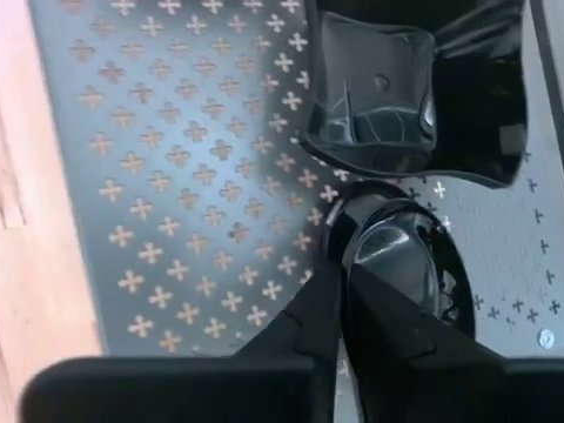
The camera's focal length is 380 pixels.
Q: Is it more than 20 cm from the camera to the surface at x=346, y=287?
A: No.
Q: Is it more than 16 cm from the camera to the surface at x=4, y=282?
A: Yes.
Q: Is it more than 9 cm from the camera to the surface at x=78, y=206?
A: Yes.
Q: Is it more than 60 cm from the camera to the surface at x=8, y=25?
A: No.
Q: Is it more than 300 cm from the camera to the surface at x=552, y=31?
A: No.
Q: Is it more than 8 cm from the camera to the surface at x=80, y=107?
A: Yes.
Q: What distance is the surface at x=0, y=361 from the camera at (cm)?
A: 23.8
